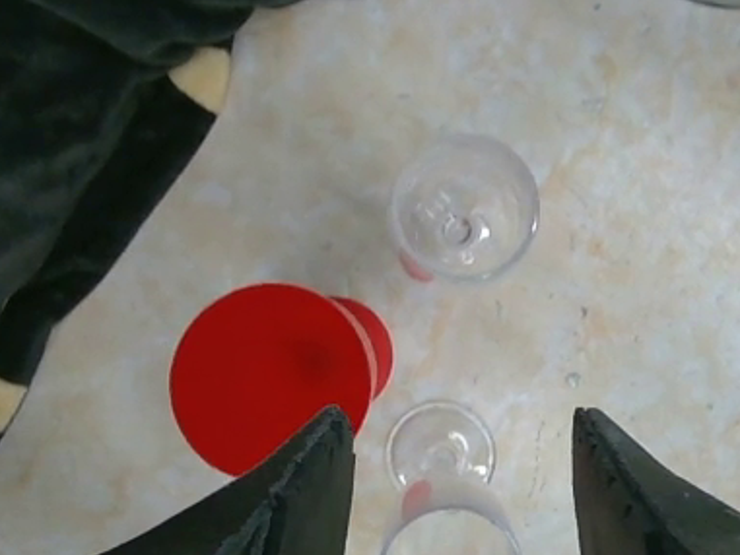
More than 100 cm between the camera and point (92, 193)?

No

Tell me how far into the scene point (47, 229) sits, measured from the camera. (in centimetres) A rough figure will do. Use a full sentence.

From the lens, point (47, 229) is about 43 cm away.

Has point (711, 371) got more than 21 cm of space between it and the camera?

Yes

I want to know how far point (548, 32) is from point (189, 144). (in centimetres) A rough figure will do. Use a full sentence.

A straight line from point (548, 32) to point (189, 144) would be 23 cm long.

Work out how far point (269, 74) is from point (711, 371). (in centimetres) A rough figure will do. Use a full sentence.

distance from point (269, 74) to point (711, 371) is roughly 33 cm

